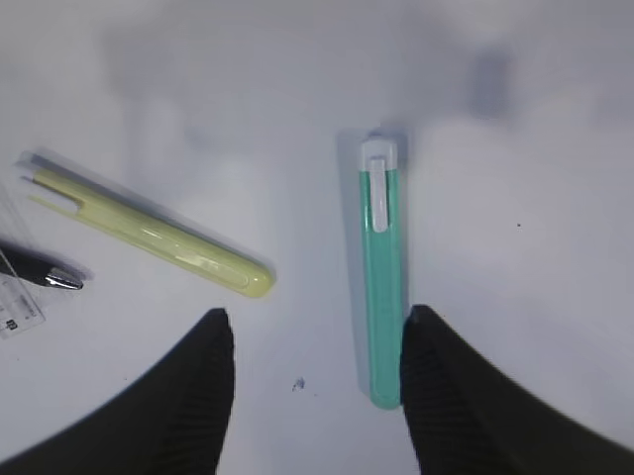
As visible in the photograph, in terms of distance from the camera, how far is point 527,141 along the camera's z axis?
0.608ft

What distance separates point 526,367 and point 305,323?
10.0 centimetres

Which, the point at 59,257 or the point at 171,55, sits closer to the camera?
the point at 171,55

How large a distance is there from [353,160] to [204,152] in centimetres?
6.5

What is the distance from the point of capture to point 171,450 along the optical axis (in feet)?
0.238

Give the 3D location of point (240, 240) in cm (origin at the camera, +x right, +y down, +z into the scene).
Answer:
(-3.6, 1.0, 22.3)

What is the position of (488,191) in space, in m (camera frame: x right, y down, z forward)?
(0.068, -0.011, 0.194)

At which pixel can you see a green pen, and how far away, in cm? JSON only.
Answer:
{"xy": [381, 287], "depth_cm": 20.5}

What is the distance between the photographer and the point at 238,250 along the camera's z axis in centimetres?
22.4

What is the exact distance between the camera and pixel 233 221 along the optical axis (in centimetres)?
22.0

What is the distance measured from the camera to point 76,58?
0.689 ft

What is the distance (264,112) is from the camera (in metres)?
0.201

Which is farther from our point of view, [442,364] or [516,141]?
[516,141]

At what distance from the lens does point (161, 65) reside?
204 mm

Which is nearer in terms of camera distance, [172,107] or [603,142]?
[603,142]

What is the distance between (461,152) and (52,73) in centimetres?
17.8

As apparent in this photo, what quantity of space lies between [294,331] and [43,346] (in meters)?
0.142

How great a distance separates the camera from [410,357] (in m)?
0.109
